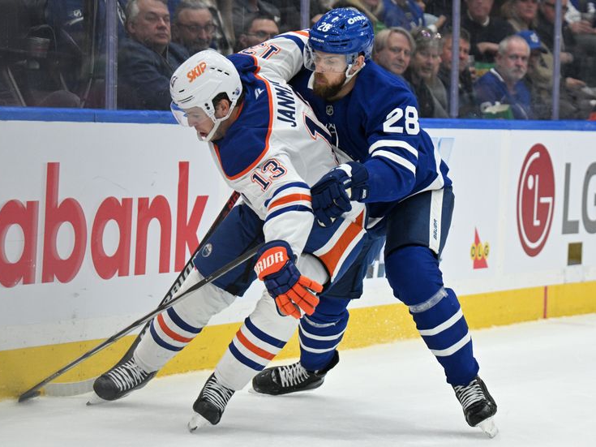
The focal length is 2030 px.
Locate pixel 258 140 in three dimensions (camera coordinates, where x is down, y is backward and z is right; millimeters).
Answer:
(-217, -5344, -104)

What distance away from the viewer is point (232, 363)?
5.65 m

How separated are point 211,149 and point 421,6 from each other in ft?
11.4

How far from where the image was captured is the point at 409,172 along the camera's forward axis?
5.46 metres

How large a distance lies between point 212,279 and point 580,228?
4.74m

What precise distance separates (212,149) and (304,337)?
1.17 meters

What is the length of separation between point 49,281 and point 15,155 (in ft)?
1.50

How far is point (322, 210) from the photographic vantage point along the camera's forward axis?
204 inches

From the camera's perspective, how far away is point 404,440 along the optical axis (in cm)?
573

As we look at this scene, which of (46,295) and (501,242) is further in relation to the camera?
(501,242)

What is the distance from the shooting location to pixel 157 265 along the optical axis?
7.06 metres

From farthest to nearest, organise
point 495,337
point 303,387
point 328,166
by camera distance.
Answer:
point 495,337 > point 303,387 > point 328,166

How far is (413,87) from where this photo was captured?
8914 mm

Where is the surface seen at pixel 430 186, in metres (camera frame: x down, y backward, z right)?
(-0.11, -5.91, 0.38)

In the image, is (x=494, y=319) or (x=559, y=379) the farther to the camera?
(x=494, y=319)

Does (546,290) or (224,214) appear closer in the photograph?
(224,214)

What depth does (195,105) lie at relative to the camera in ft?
17.6

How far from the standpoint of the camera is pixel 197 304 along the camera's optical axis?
233 inches

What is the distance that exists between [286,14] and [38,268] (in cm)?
201

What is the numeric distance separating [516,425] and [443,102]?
3.25 metres

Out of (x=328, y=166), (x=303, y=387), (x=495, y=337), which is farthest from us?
(x=495, y=337)

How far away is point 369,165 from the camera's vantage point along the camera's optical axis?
5.37 metres

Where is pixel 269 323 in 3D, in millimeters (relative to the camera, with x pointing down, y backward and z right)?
(273, -5570, -78)
